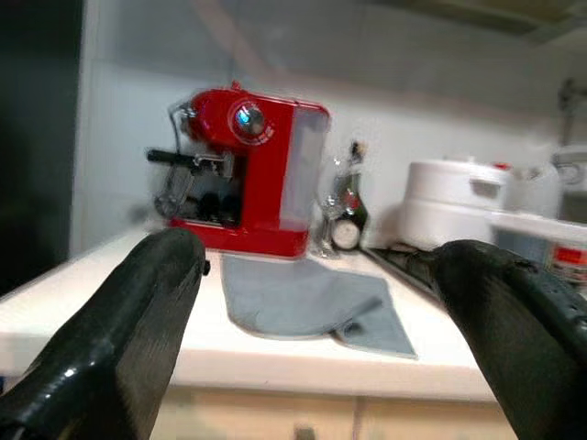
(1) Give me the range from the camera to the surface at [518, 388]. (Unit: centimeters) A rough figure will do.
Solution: About 7 centimeters.
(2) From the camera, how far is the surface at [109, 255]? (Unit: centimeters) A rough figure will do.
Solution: About 51 centimeters.
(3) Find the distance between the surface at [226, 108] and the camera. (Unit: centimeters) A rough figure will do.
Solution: About 61 centimeters.
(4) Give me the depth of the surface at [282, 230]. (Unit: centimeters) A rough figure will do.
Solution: About 66 centimeters.
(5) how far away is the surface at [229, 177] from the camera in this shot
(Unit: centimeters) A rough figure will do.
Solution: About 71 centimeters.
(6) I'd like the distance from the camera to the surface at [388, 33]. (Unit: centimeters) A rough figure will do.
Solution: About 87 centimeters.
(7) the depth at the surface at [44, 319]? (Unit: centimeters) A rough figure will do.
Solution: About 30 centimeters.
